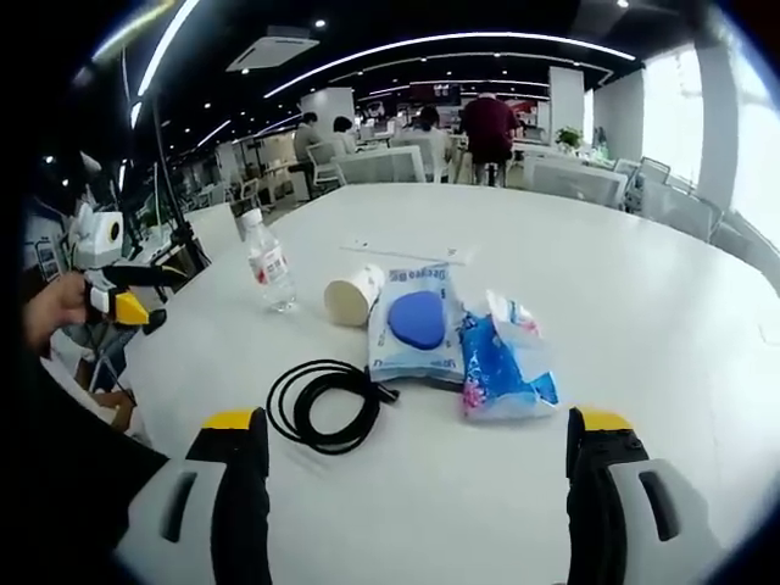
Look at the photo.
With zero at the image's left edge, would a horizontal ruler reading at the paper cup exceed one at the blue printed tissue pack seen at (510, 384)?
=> no
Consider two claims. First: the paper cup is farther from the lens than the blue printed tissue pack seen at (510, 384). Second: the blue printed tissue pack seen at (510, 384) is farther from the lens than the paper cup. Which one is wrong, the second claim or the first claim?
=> the second claim
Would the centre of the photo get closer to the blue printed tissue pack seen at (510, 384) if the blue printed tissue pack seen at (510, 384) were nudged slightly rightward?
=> no
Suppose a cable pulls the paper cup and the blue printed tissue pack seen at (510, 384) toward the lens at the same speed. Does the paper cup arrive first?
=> no
